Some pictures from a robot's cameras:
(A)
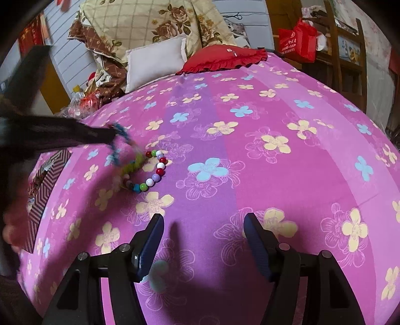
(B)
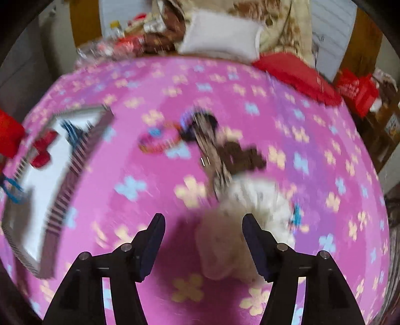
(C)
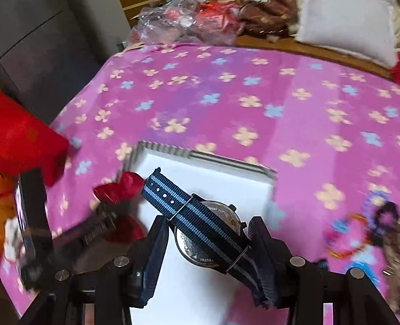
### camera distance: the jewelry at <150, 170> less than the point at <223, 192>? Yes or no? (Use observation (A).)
no

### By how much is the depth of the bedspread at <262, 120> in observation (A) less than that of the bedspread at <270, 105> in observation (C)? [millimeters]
167

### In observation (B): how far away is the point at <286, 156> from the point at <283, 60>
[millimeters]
526

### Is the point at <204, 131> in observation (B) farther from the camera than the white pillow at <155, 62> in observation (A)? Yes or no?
no

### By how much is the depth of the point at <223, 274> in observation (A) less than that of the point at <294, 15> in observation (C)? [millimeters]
452

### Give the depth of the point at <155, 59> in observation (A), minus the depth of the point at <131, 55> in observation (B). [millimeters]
167

